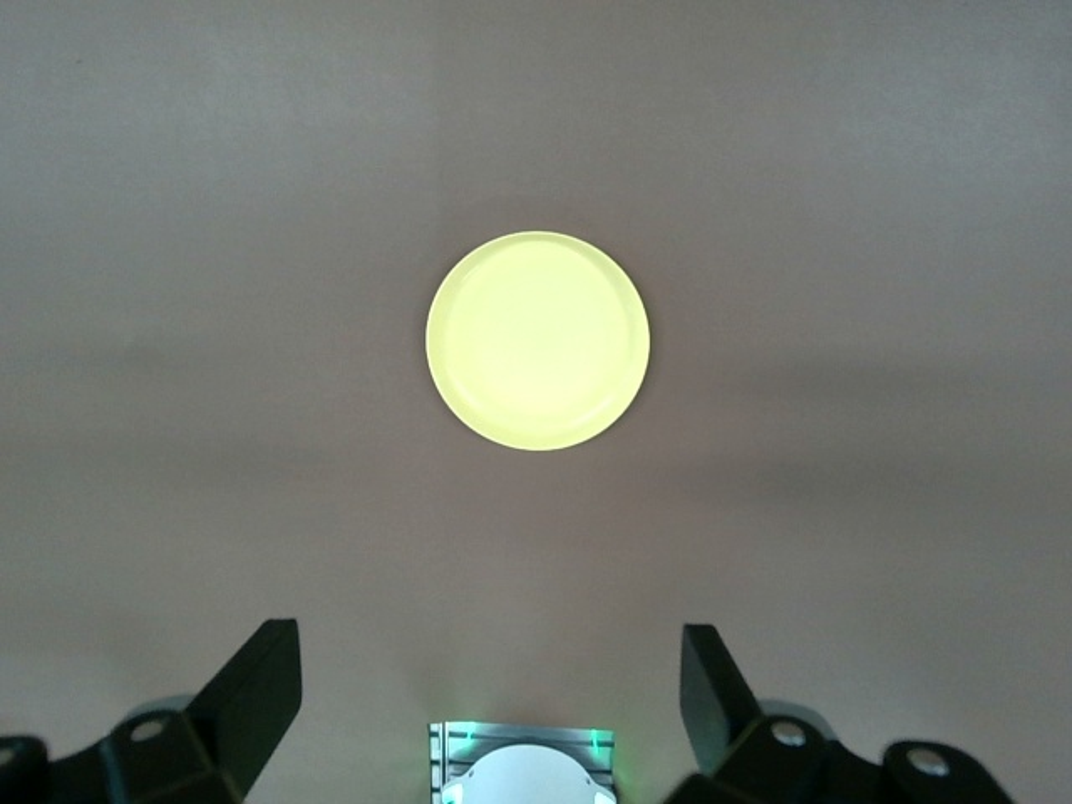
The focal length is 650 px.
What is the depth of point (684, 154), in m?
0.51
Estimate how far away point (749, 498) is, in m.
0.59
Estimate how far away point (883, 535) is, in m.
0.60
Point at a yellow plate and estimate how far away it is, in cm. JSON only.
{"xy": [538, 342], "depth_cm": 55.3}
